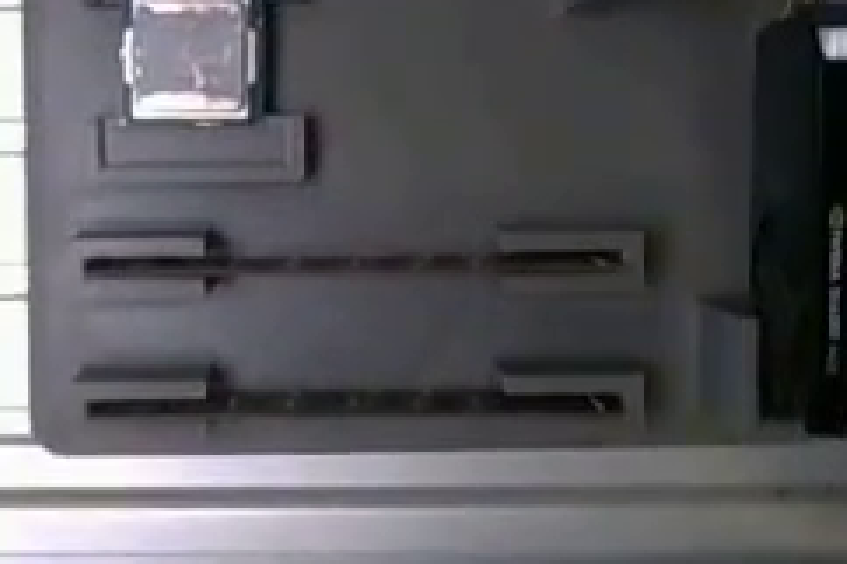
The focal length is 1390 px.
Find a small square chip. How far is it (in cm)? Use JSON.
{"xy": [187, 54], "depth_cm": 35.6}
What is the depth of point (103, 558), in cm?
37.6
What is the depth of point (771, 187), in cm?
32.8
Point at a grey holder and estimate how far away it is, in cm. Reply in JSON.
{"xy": [386, 33], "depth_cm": 36.7}
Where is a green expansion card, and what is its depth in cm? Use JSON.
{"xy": [813, 211], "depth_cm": 29.8}
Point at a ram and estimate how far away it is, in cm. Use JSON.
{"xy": [358, 267], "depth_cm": 36.6}
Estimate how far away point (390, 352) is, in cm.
36.7
